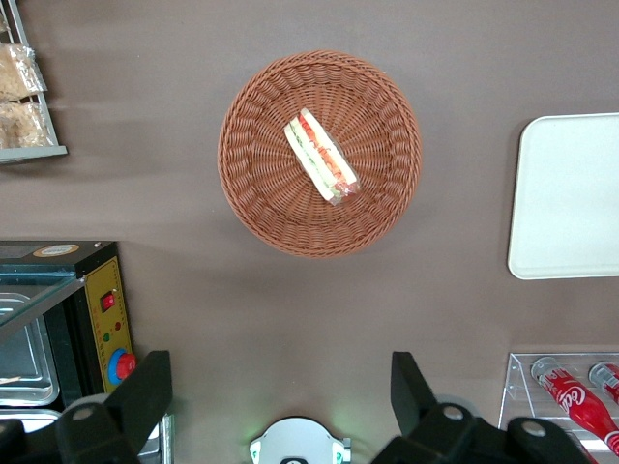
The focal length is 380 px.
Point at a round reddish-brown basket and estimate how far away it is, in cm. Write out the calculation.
Pixel: (261, 204)
Edge pixels: (247, 82), (392, 227)
Apparent size = √((392 - 247)² + (227 - 82)²) = 205 px
Physical size ≈ 29.0 cm
Distance = focal length × physical size / apparent size = 380 × 29.0 / 205 = 53.8 cm
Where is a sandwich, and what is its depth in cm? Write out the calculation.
Pixel: (321, 156)
Edge pixels: (304, 167), (337, 146)
Apparent size = √((337 - 304)² + (167 - 146)²) = 39 px
Physical size ≈ 5.2 cm
Distance = focal length × physical size / apparent size = 380 × 5.2 / 39 = 50.7 cm
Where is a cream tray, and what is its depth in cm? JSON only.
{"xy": [570, 197], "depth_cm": 59.8}
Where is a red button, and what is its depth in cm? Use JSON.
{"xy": [108, 300], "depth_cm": 61.1}
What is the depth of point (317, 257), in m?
0.58
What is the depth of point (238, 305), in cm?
66.9
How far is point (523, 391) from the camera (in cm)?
70.3
